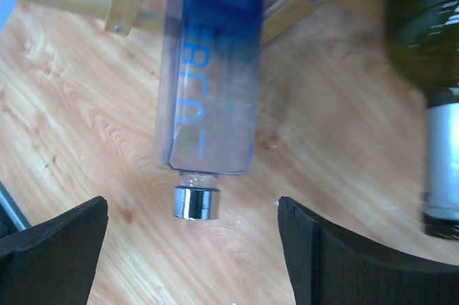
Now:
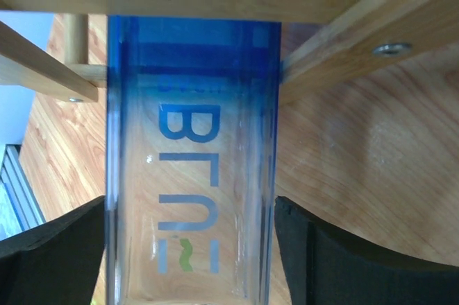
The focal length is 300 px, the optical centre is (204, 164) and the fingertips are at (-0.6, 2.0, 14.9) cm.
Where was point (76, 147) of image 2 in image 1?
[46, 94]
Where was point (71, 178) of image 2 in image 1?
[37, 122]
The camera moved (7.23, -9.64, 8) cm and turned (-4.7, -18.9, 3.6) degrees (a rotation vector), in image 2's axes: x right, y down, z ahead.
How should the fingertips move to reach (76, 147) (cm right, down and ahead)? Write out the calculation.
Match in image 1: (46, 94)
Lens distortion: small
Corrected for the turn = (46, 94) rotated by (4.7, 18.9, -3.6) degrees = (151, 83)
Shift in x = 151 - 76 = 75 px
Pixels from centre = 151 - 204 = -53 px
Depth = (focal length * move right - pixels from centre * move ahead) / shift = (300 * 7.23 - (-53) * 8) / 75 = (2169 - (-424)) / 75 = 2593 / 75 = 34.6 cm
Right of the camera = (x - centre x) * depth / focal length = (76 - 204) * 34.6 / 300 = -14.8 cm
Down from the camera = (y - centre y) * depth / focal length = (147 - 164) * 34.6 / 300 = -2.0 cm
Offset = (right, down, depth) - fingertips = (-14.8, -2.0, 34.6) - (-0.6, 2.0, 14.9) = (-14.2, -4.0, 19.7) cm
Between the fingers? no
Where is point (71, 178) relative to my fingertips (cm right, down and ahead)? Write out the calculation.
Match in image 1: (37, 122)
Lens distortion: small
Corrected for the turn = (37, 122) rotated by (4.7, 18.9, -3.6) degrees = (146, 109)
Shift in x = 146 - 71 = 75 px
Pixels from centre = 146 - 204 = -58 px
Depth = (focal length * move right - pixels from centre * move ahead) / shift = (300 * 7.23 - (-58) * 8) / 75 = (2169 - (-464)) / 75 = 2633 / 75 = 35.1 cm
Right of the camera = (x - centre x) * depth / focal length = (71 - 204) * 35.1 / 300 = -15.6 cm
Down from the camera = (y - centre y) * depth / focal length = (178 - 164) * 35.1 / 300 = 1.6 cm
Offset = (right, down, depth) - fingertips = (-15.6, 1.6, 35.1) - (-0.6, 2.0, 14.9) = (-15.0, -0.4, 20.2) cm
Between the fingers? no
